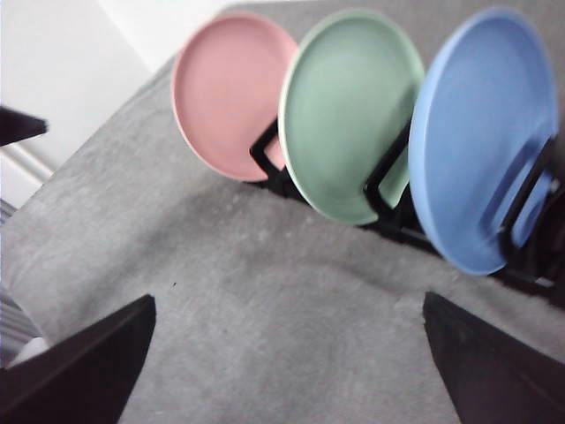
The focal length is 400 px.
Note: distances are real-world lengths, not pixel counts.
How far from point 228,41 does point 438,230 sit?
1.133 ft

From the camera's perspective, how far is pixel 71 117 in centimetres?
144.5

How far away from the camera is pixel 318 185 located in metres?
0.371

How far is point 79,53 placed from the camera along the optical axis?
4.542 feet

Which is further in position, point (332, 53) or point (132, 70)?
point (132, 70)

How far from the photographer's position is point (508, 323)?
0.330m

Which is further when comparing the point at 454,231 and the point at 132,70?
the point at 132,70

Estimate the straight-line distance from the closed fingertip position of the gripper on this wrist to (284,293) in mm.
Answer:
308

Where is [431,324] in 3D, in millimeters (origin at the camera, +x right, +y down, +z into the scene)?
(41, 33, 117)

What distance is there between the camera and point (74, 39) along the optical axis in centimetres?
135.9

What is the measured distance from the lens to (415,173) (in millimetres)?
269

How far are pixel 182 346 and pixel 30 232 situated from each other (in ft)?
1.518

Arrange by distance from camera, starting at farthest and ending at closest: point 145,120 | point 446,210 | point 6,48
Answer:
point 6,48
point 145,120
point 446,210

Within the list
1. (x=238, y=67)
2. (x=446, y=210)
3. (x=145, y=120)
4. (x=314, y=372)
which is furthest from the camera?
(x=145, y=120)

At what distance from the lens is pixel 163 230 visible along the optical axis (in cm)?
57.6

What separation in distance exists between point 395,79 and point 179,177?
14.66 inches

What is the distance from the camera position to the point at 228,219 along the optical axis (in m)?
0.536

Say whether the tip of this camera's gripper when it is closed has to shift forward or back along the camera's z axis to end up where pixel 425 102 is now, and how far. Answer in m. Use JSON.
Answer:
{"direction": "forward", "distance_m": 0.133}

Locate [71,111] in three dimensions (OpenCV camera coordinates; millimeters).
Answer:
(-784, -355, 1437)

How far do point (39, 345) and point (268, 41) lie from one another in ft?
1.652

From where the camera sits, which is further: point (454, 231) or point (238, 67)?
point (238, 67)

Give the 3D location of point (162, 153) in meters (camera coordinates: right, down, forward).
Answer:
(-0.223, -0.101, 0.701)

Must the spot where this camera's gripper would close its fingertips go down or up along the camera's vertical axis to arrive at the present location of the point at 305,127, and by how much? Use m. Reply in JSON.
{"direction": "up", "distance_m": 0.105}

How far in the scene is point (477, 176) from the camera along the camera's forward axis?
13.20 inches

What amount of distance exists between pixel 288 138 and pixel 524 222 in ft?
0.706

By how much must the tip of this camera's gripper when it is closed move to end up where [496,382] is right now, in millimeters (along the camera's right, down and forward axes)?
(44, 7, -37)

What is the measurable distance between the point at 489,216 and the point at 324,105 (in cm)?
17.6
